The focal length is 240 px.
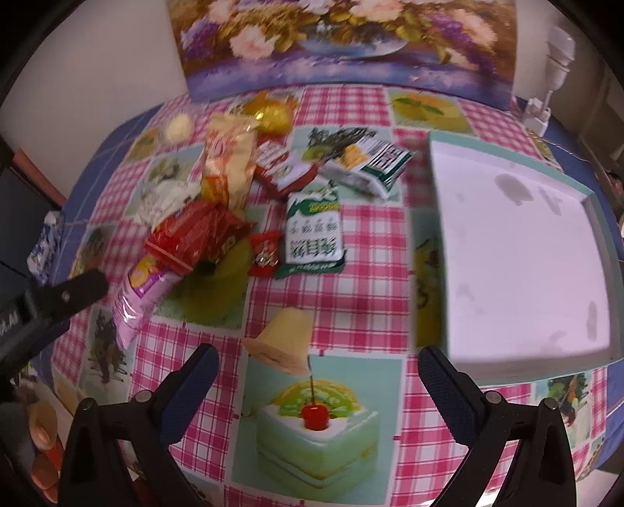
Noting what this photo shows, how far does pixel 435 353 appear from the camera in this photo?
89 millimetres

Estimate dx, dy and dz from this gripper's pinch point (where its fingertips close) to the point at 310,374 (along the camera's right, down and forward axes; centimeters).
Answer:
(-0.5, 3.5, 3.0)

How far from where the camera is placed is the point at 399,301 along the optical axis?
17.0 cm

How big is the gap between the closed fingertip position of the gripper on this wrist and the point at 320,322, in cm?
4.4

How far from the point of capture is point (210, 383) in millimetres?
89

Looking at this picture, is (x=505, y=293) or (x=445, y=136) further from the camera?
(x=445, y=136)

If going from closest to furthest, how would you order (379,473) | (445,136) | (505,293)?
(379,473)
(505,293)
(445,136)

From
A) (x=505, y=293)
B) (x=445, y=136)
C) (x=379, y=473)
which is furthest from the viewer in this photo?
(x=445, y=136)

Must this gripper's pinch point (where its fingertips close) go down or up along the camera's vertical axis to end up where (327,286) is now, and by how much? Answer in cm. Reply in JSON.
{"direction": "up", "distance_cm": 2.7}

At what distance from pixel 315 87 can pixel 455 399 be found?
0.41 meters

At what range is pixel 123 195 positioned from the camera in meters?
0.28

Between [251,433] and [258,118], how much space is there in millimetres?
287

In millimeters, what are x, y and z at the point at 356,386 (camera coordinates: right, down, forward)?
(28, 78, 152)

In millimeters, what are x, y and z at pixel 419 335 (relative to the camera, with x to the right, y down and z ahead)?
(76, 44, 159)

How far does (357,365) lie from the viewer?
0.519 feet

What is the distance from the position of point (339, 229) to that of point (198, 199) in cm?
13.6

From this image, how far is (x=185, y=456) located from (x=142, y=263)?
173 millimetres

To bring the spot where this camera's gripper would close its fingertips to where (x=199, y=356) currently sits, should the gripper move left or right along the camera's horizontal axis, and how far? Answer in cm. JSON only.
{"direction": "left", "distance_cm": 4.9}

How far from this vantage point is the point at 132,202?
26.4cm

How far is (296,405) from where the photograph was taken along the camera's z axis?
0.15m

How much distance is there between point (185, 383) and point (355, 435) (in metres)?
0.12

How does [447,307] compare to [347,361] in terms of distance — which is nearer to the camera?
[447,307]

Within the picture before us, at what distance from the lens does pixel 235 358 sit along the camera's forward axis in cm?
17.0

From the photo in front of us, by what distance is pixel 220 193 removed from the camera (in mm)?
193

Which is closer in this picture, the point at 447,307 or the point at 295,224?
the point at 447,307

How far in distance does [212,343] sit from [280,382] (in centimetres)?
6.4

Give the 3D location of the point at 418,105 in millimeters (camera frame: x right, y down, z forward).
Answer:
(145, -241, 254)
